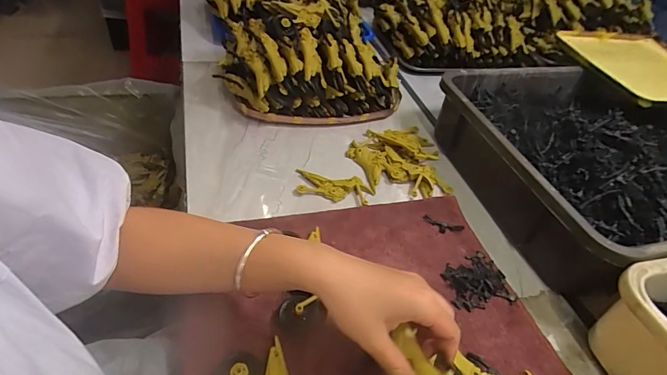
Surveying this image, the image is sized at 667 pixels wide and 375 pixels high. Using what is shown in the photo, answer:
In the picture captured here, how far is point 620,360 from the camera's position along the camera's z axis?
1.162 ft

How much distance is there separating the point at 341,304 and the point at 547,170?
351 mm

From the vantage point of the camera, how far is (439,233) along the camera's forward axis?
469 millimetres

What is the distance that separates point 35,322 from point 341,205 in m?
0.324

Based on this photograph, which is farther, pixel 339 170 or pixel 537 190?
pixel 339 170

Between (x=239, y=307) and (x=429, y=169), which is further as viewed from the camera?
(x=429, y=169)

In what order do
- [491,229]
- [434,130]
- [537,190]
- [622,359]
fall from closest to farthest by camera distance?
[622,359] → [537,190] → [491,229] → [434,130]

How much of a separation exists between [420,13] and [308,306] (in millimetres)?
636

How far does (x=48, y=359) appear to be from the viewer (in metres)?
0.229

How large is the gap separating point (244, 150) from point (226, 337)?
0.280 meters

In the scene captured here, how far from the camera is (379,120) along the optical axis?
636 millimetres

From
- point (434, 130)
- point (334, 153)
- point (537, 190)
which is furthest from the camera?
point (434, 130)

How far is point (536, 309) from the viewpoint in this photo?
0.418 meters

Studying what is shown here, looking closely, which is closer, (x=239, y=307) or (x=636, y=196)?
(x=239, y=307)

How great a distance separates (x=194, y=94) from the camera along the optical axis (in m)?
0.618

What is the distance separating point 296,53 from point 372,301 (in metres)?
0.407

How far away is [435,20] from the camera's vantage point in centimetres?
72.4

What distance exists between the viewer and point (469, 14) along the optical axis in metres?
0.774

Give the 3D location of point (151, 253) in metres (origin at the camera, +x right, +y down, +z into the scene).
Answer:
(-0.147, 0.054, 0.311)

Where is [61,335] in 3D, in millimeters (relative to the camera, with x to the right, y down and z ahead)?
(-175, 95, 248)

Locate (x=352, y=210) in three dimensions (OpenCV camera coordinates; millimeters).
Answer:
(24, 28, 480)

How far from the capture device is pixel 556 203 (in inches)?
15.73

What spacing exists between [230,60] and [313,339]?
45.7 centimetres
